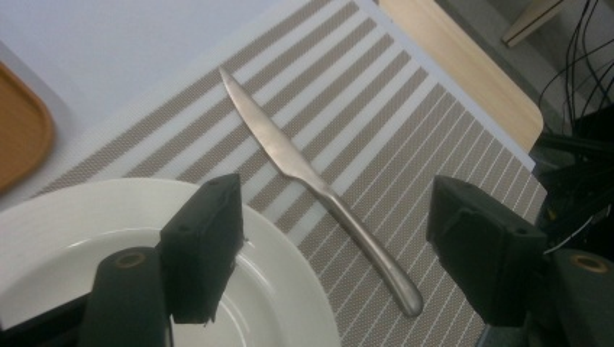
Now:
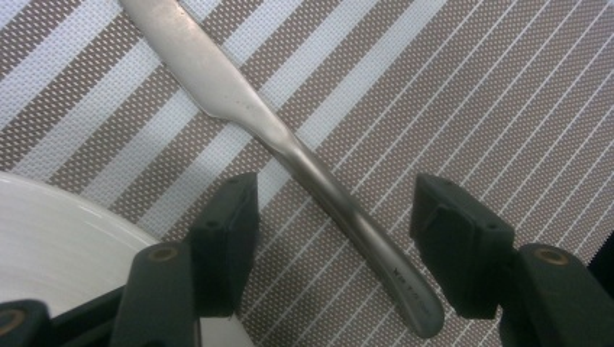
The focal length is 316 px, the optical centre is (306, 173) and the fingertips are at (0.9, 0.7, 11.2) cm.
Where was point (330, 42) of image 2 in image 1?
[348, 138]
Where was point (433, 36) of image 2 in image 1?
[406, 130]
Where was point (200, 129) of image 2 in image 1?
[276, 184]
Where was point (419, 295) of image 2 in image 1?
[406, 287]
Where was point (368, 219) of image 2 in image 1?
[373, 237]
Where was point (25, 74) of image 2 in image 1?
[190, 151]
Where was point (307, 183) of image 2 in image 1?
[337, 215]
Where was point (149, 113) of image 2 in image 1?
[248, 176]
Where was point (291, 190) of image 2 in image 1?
[327, 219]
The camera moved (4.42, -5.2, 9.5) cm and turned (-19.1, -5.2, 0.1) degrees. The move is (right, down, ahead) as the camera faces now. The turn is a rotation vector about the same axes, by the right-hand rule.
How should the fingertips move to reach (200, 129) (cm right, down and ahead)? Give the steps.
Same point in image 1: (276, 184)
Lens distortion: small
Corrected for the turn = (276, 184) rotated by (19.1, 5.2, -0.1) degrees = (304, 76)
Shift in x = 304 - 200 = 104 px
Pixels from centre = 304 - 306 = -2 px
Depth = (focal length * move right - pixels from centre * move ahead) / shift = (316 * 4.42 - (-2) * 9.5) / 104 = (1396.72 - (-19)) / 104 = 1415.72 / 104 = 13.6 cm
Right of the camera = (x - centre x) * depth / focal length = (200 - 306) * 13.6 / 316 = -4.6 cm
Down from the camera = (y - centre y) * depth / focal length = (129 - 173) * 13.6 / 316 = -1.9 cm
Offset = (right, down, depth) - fingertips = (-4.6, -1.9, 13.6) - (0.9, 0.7, 11.2) = (-5.5, -2.6, 2.4) cm
Between the fingers? no
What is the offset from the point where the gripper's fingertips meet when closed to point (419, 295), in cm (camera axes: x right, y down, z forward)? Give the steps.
Same point in image 1: (406, 287)
Lens distortion: small
Corrected for the turn = (406, 287) rotated by (19.1, 5.2, -0.1) degrees = (432, 179)
Shift in y = 179 - 295 = -116 px
Pixels from centre = 179 - 173 = 6 px
Depth = (focal length * move down - pixels from centre * move ahead) / shift = (316 * (-5.2) - 6 * 9.5) / (-116) = (-1643.2 - 57) / (-116) = -1700.2 / (-116) = 14.7 cm
Right of the camera = (x - centre x) * depth / focal length = (419 - 306) * 14.7 / 316 = 5.3 cm
Down from the camera = (y - centre y) * depth / focal length = (295 - 173) * 14.7 / 316 = 5.7 cm
Offset = (right, down, depth) - fingertips = (5.3, 5.7, 14.7) - (0.9, 0.7, 11.2) = (4.4, 5.0, 3.5) cm
Between the fingers? no
